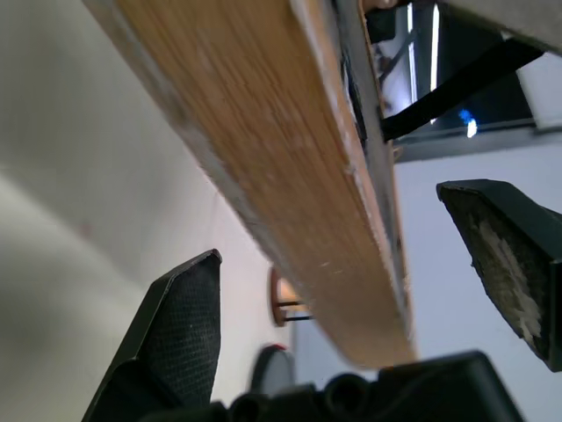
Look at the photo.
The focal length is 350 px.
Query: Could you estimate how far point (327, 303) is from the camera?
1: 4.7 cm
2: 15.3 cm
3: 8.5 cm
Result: 3
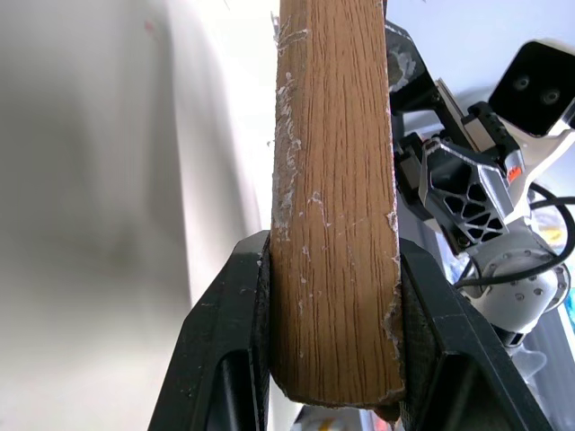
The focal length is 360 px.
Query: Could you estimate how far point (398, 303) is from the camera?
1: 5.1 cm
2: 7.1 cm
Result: 2
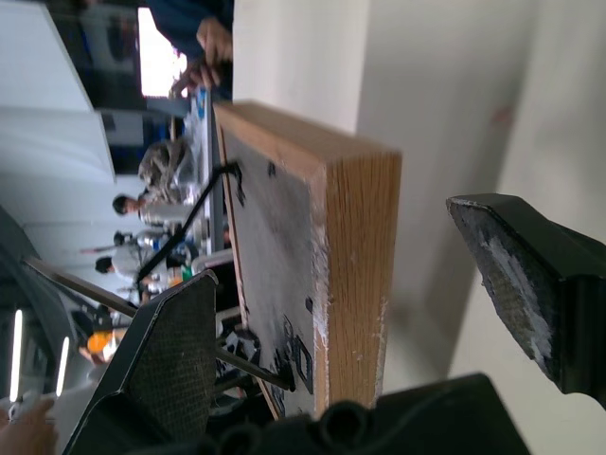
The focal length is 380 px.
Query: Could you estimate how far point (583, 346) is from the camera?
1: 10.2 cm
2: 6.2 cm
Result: 2
